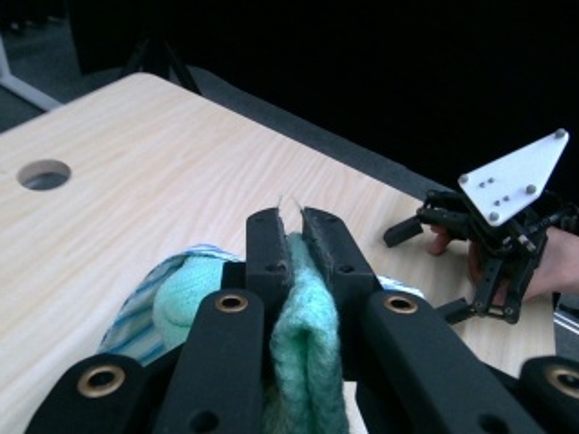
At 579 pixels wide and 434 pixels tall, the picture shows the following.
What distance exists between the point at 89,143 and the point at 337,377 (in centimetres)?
44.1

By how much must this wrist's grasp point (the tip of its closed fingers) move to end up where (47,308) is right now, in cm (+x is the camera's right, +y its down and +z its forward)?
(-18.7, 6.3, 17.4)

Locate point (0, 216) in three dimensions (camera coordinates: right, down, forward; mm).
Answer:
(-261, -1, 333)

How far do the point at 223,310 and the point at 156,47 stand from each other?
5.432 feet

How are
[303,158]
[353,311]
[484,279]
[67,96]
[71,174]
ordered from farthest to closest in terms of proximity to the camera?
[67,96] → [303,158] → [71,174] → [484,279] → [353,311]

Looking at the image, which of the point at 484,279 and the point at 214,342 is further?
the point at 484,279

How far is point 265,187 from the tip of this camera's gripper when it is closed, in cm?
34.0

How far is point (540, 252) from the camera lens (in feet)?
1.147

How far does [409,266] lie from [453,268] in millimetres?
52

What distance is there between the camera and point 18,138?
407 millimetres

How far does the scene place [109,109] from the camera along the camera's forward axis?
480mm

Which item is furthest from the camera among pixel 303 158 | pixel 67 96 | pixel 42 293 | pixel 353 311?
pixel 67 96

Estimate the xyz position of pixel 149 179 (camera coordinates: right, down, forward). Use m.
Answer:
(-0.152, -0.040, 0.413)

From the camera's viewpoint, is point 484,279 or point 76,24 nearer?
point 484,279

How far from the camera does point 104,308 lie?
0.985 feet

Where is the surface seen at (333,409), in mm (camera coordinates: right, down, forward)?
(8, 36, 74)

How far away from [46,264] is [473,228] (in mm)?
380

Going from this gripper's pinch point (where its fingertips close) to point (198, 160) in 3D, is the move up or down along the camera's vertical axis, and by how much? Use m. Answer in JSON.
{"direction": "up", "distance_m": 0.074}

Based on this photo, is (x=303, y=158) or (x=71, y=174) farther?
(x=303, y=158)

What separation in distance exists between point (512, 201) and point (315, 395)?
29.1 centimetres

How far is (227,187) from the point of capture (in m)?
0.435

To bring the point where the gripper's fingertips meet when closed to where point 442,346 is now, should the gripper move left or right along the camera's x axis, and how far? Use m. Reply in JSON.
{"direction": "right", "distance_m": 0.024}

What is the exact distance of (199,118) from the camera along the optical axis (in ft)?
1.683

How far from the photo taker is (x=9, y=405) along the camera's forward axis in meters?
0.237

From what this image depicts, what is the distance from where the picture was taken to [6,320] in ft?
0.894

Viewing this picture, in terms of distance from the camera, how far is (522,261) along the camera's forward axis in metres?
0.342

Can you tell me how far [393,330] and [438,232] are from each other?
38.8 cm
